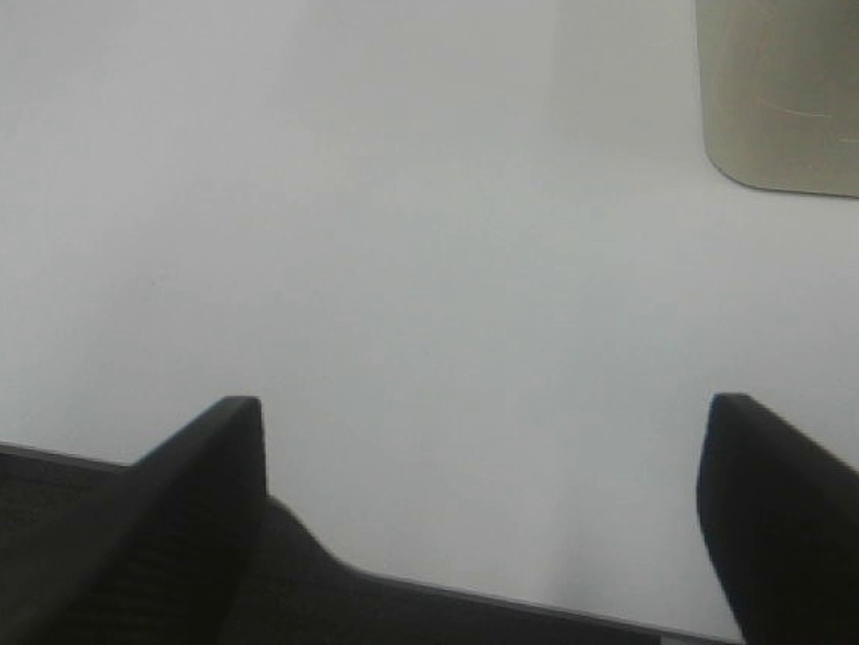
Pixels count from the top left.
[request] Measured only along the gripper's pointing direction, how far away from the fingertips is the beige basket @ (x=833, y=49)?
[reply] It's 21.3cm.
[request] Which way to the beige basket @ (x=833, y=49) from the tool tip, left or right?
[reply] right
